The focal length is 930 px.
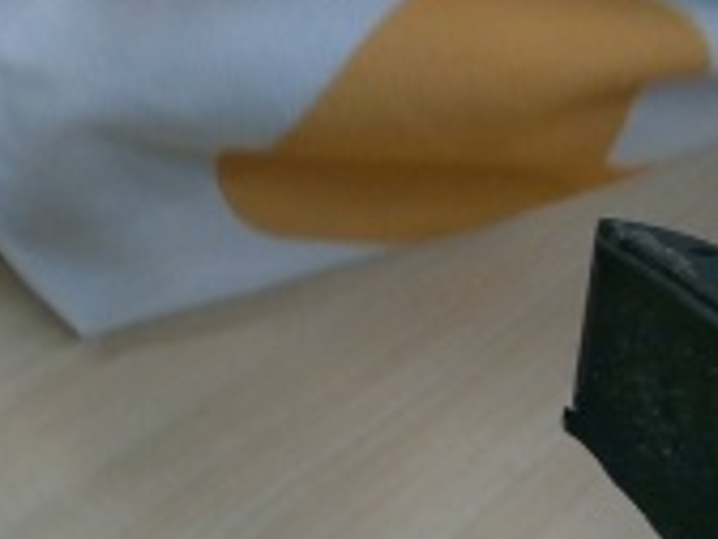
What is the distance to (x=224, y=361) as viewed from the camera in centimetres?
21.9

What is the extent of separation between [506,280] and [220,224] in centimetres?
9.0

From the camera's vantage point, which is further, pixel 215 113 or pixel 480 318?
pixel 480 318

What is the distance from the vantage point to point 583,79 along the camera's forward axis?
0.175 metres

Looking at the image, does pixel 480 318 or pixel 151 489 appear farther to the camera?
pixel 480 318

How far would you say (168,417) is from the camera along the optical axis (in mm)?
207

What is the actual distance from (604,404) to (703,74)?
3.78 inches

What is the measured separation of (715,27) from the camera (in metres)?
0.175

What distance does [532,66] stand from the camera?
174 mm

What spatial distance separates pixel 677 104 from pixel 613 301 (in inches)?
3.82

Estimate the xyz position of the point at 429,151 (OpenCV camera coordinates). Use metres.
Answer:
(0.013, -0.023, 0.188)

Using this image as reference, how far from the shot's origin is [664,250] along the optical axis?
0.322 feet

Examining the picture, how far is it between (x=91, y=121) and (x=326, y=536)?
0.100m

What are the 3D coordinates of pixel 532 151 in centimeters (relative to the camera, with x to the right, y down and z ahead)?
(3.3, -2.3, 19.0)

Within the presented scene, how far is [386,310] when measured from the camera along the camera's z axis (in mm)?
242

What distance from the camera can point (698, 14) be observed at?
17.5 cm

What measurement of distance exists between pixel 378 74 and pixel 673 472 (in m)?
0.098

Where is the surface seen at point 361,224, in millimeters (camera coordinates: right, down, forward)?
(0, -11, 224)

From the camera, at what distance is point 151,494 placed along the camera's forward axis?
0.641 ft

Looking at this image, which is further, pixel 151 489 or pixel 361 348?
pixel 361 348

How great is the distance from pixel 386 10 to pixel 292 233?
0.062 m

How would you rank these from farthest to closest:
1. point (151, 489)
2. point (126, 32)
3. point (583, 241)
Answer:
1. point (583, 241)
2. point (151, 489)
3. point (126, 32)

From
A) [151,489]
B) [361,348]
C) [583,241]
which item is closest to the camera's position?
[151,489]
